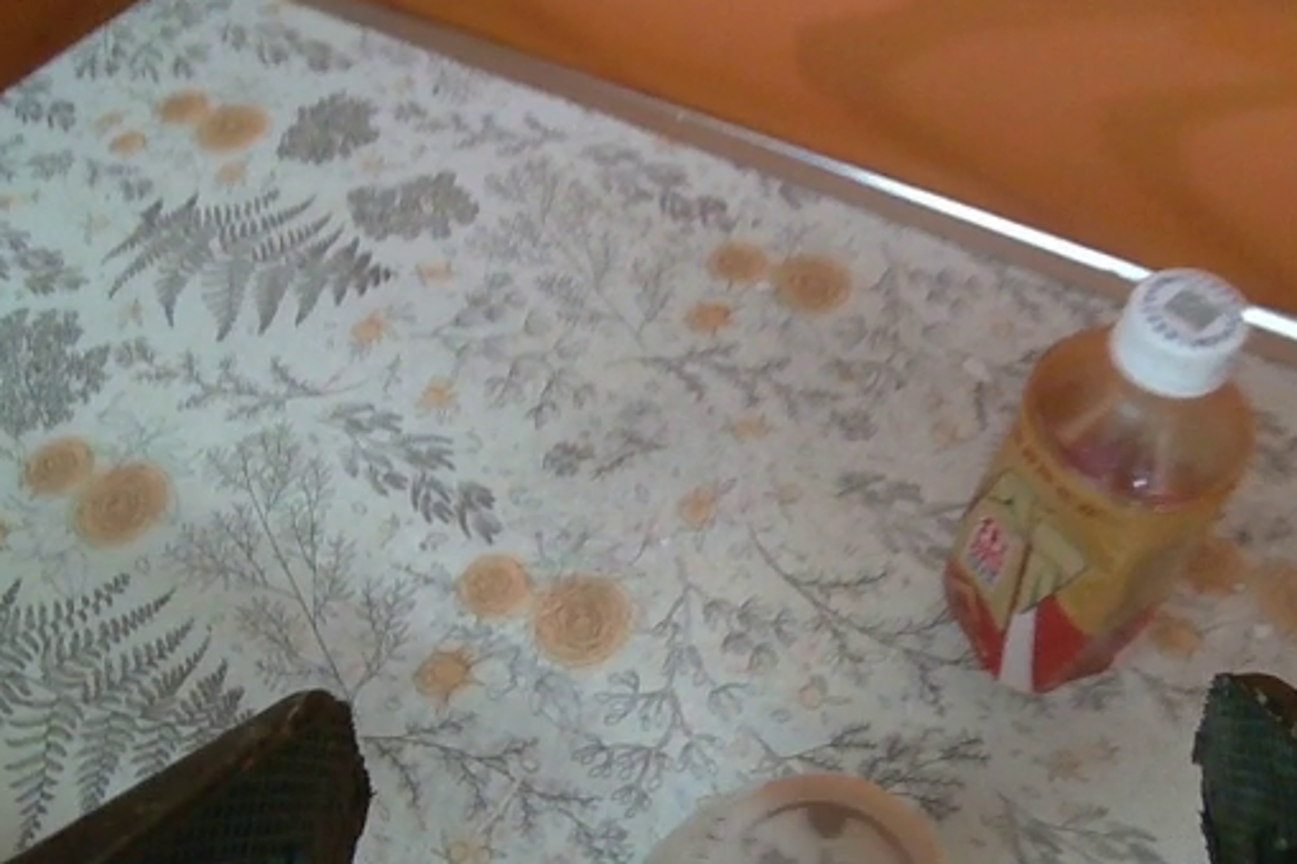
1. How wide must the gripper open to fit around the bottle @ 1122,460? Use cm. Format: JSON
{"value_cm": 6.3}
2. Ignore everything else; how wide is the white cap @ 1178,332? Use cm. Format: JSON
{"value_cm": 2.8}
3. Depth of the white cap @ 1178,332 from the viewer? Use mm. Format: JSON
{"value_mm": 243}
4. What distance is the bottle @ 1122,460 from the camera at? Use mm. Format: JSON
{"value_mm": 269}
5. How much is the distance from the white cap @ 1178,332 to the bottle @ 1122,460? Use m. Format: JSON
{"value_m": 0.042}
